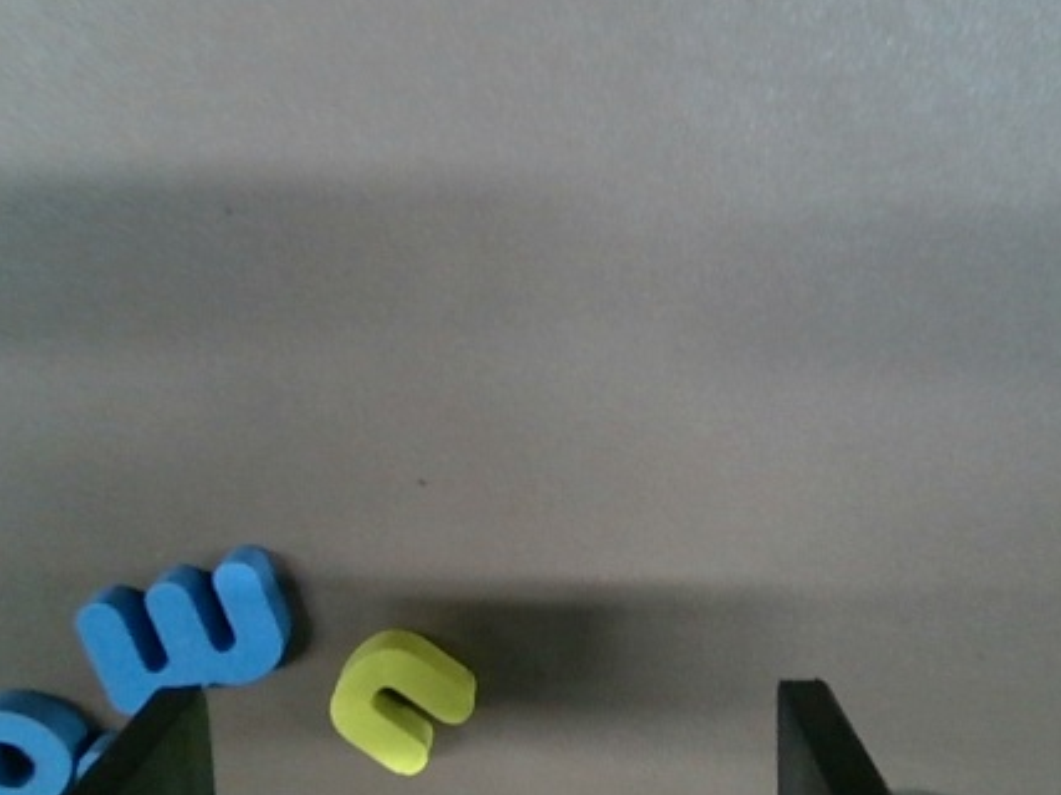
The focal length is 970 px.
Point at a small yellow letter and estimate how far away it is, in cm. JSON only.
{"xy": [406, 699], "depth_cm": 19.3}
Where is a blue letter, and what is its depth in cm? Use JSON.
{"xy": [190, 632], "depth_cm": 18.0}
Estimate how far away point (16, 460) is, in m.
0.18
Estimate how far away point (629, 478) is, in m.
0.18
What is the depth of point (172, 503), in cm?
18.3
